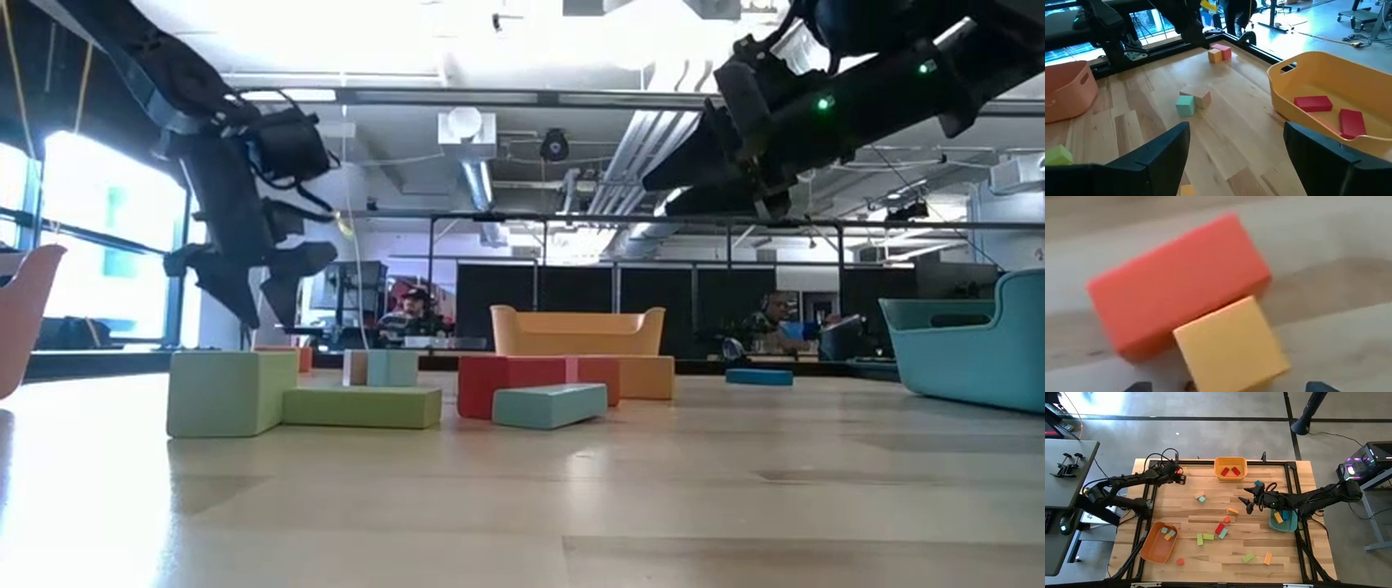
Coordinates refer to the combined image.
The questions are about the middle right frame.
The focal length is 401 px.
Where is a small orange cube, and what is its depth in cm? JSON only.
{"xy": [1230, 352], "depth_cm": 13.6}
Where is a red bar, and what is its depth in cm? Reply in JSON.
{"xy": [1178, 284], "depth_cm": 14.2}
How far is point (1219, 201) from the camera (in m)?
0.182
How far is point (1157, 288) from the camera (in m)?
0.142
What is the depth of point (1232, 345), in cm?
13.6
